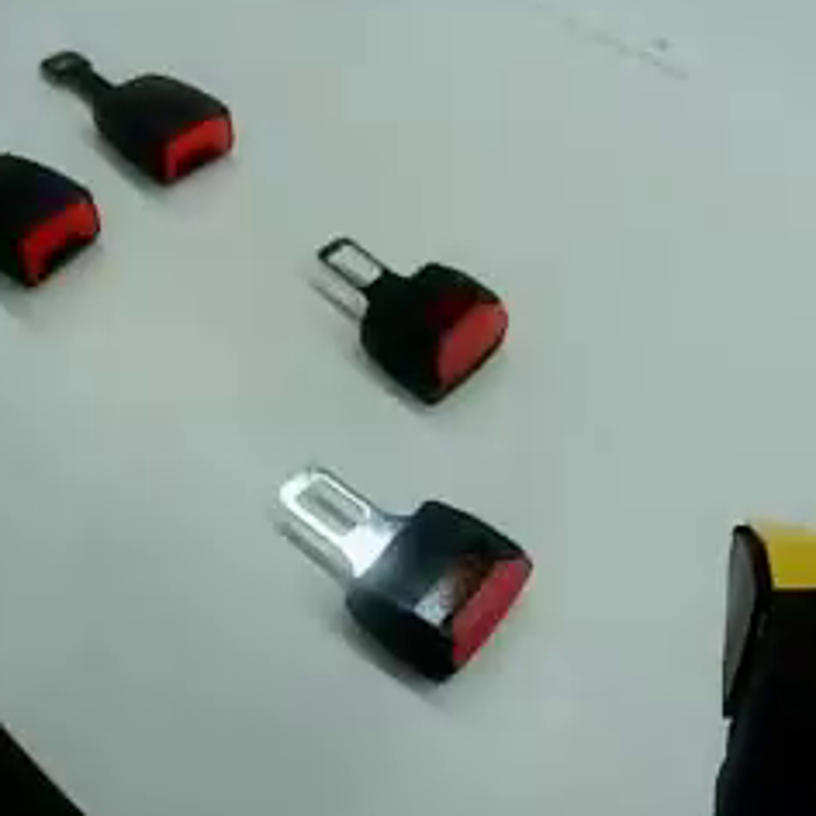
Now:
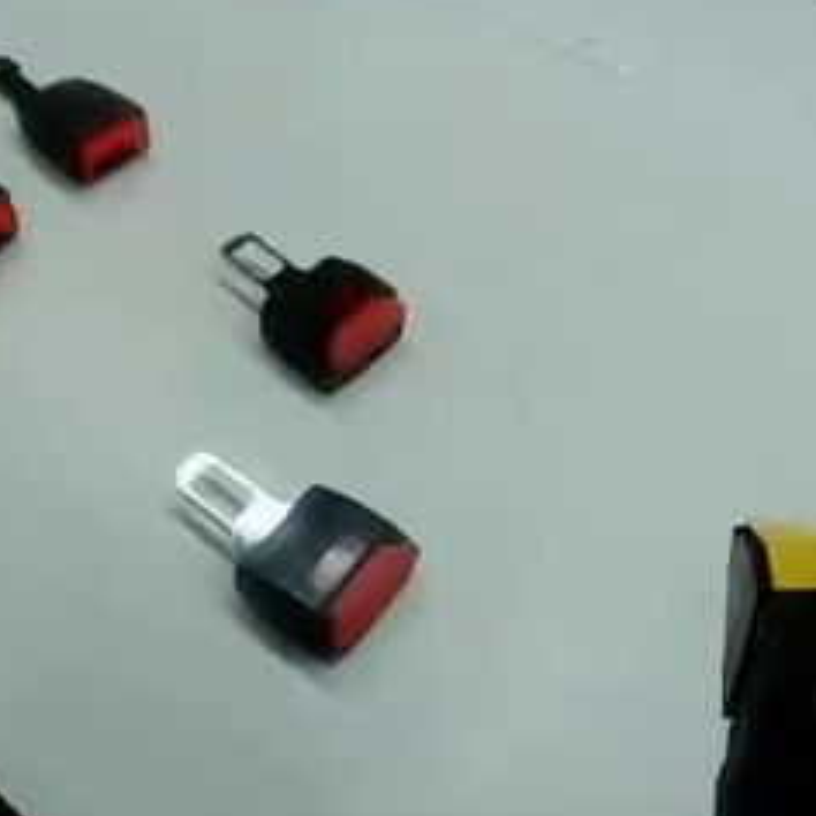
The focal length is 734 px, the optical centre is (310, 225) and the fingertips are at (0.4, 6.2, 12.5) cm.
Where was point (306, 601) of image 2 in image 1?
[429, 619]
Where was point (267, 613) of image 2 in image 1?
[379, 632]
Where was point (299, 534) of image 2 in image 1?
[415, 551]
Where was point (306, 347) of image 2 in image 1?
[409, 356]
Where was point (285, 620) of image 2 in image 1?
[397, 639]
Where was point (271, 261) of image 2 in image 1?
[368, 266]
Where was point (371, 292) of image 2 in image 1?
[475, 299]
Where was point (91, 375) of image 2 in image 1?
[187, 387]
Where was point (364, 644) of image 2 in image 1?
[477, 661]
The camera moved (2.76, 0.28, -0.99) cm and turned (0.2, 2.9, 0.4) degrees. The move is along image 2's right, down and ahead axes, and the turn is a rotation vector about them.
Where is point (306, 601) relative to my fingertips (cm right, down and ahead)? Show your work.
In image 1: (429, 619)
Lens distortion: too large to triangulate
Depth by eye ≈ 21.5 cm
Right of the camera ≈ -0.1 cm
Down from the camera ≈ 12.2 cm
Offset = (right, down, depth) - fingertips = (-0.1, 12.2, 21.5) - (0.4, 6.2, 12.5) = (-0.5, 6.0, 9.0) cm
Between the fingers? no
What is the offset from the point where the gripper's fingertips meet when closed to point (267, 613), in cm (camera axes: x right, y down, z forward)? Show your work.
In image 1: (379, 632)
Lens distortion: too large to triangulate
Depth by eye ≈ 22.5 cm
Right of the camera ≈ -1.4 cm
Down from the camera ≈ 13.3 cm
Offset = (right, down, depth) - fingertips = (-1.4, 13.3, 22.5) - (0.4, 6.2, 12.5) = (-1.8, 7.1, 10.0) cm
Between the fingers? no
